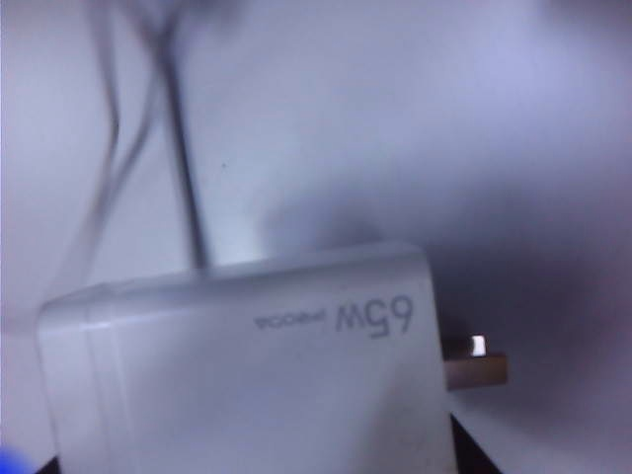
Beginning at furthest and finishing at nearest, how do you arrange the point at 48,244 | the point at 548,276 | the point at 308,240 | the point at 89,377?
the point at 48,244, the point at 308,240, the point at 548,276, the point at 89,377

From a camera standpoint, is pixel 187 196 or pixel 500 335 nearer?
pixel 500 335

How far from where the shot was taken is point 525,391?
104 millimetres

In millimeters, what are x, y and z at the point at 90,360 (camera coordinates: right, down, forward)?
(-34, 18, 66)

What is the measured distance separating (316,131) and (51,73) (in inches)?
3.88

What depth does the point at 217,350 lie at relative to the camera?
66 mm

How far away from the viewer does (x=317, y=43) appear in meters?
0.109

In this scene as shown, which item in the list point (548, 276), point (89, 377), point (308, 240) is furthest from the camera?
point (308, 240)

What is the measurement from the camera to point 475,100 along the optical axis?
0.318 feet

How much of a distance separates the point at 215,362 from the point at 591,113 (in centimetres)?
8.4

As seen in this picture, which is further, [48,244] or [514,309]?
[48,244]

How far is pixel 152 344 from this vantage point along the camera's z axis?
0.216 feet

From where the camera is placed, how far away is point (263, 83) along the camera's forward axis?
117mm

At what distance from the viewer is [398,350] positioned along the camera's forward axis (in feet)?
0.221

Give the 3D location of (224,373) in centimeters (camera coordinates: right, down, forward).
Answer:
(-1.4, 2.1, 6.7)

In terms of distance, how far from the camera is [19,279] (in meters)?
0.183

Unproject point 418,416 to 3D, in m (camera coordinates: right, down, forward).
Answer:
(0.015, 0.027, 0.068)

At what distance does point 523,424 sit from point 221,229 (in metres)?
0.094

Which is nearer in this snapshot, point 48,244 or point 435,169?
point 435,169

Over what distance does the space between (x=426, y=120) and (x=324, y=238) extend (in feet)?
0.128

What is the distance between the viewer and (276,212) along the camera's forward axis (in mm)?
124

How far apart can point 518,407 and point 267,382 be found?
69 millimetres

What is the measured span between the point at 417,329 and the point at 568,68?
0.062 meters
